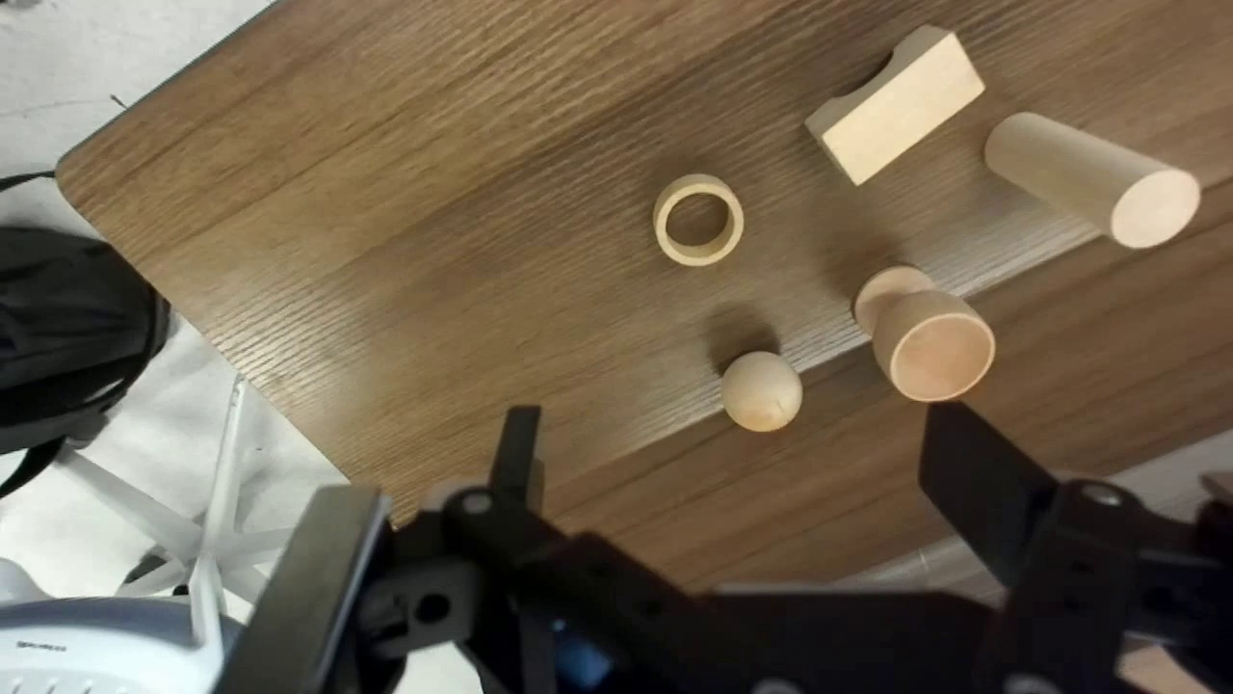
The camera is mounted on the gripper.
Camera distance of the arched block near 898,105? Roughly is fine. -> 29 cm
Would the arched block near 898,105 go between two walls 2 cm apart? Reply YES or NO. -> NO
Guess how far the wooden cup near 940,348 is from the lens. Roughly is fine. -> 33 cm
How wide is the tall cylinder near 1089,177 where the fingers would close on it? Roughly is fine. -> 3 cm
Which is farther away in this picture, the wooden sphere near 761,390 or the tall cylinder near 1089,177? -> the wooden sphere
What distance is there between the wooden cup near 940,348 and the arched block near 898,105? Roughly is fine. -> 11 cm
